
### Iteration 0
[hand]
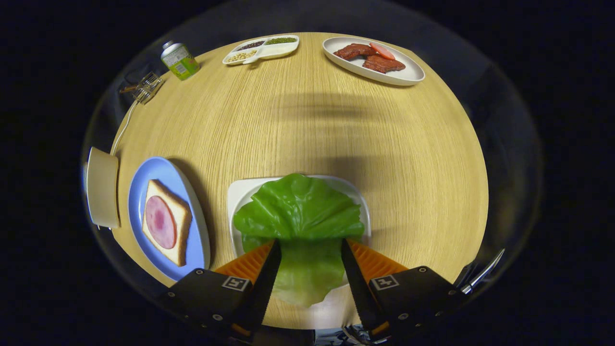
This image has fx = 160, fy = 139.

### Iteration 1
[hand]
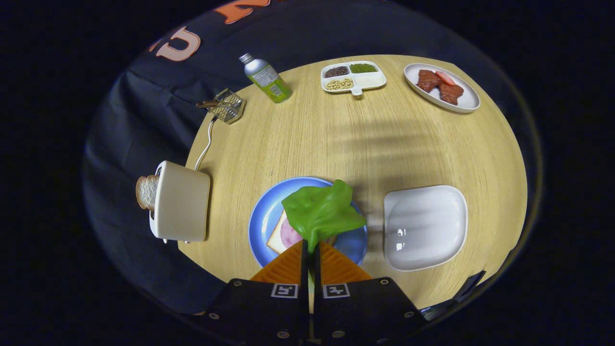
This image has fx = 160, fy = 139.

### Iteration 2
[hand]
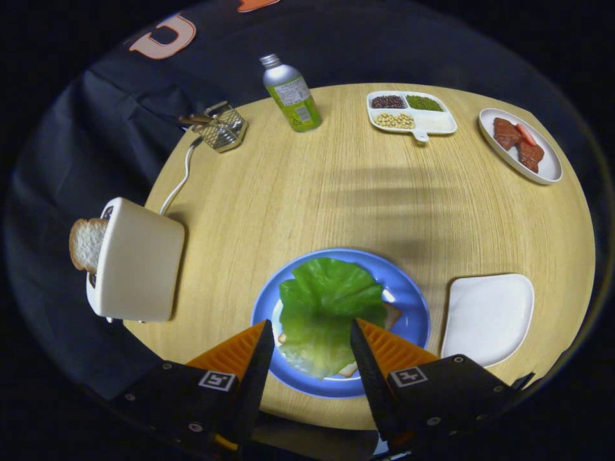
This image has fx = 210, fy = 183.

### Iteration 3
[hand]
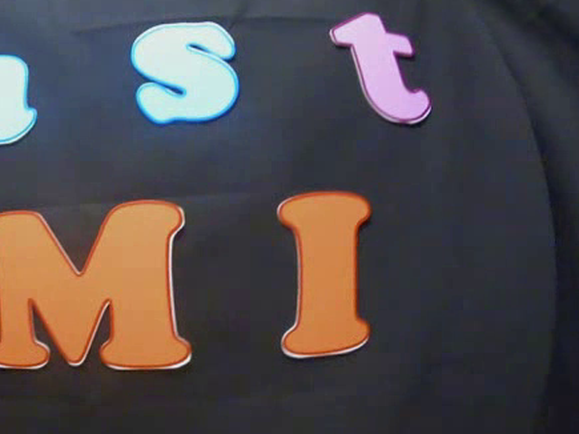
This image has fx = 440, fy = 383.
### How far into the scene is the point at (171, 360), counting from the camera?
646 mm

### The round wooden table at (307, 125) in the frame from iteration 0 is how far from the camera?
176 mm

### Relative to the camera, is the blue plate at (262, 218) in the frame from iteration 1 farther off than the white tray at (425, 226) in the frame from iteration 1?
yes

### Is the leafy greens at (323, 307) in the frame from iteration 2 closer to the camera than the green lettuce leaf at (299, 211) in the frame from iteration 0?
no

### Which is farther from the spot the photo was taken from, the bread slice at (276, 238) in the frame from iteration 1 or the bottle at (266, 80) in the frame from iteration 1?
the bottle

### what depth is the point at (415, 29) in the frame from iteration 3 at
912 mm

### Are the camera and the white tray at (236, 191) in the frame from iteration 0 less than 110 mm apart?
no

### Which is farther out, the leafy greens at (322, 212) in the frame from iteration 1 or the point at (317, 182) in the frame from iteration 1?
the point at (317, 182) in the frame from iteration 1

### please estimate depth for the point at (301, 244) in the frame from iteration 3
727 mm

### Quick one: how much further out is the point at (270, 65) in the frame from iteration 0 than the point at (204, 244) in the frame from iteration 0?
73 mm

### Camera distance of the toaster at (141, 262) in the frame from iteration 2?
263 mm

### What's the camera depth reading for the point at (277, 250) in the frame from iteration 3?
717 mm

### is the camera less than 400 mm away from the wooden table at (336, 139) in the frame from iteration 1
yes

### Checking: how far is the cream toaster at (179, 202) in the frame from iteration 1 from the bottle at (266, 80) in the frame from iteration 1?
404 mm

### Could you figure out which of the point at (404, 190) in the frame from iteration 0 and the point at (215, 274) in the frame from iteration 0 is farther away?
the point at (404, 190) in the frame from iteration 0

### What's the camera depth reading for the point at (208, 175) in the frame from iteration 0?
169 mm

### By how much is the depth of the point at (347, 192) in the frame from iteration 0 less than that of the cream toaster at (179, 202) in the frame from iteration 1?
136 mm

